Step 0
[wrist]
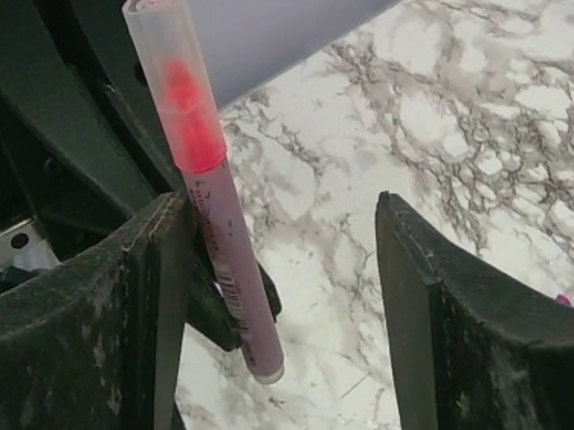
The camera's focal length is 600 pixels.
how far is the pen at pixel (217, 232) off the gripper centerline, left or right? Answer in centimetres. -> 1.5 to the left
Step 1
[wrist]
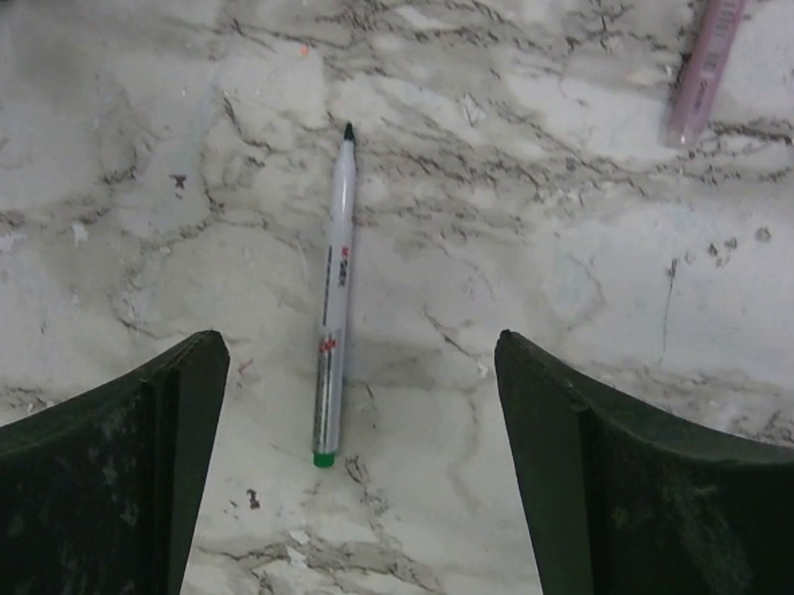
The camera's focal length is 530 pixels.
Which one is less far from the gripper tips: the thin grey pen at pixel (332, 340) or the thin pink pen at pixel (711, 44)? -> thin grey pen
